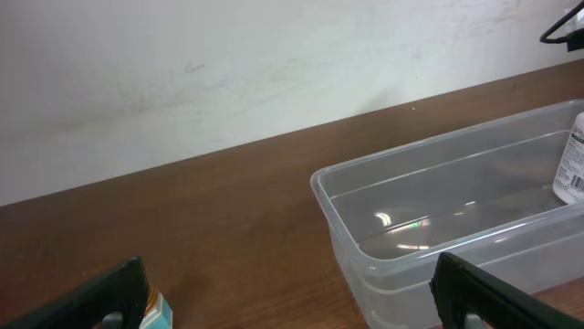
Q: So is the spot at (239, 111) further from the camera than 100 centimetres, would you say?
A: No.
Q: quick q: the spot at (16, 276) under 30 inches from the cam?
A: Yes.
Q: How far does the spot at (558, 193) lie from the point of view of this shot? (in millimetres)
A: Maybe 331 millimetres.
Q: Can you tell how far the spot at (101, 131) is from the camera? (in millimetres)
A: Depth: 553 millimetres.
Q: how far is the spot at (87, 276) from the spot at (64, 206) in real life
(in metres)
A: Somewhere around 0.242 metres.
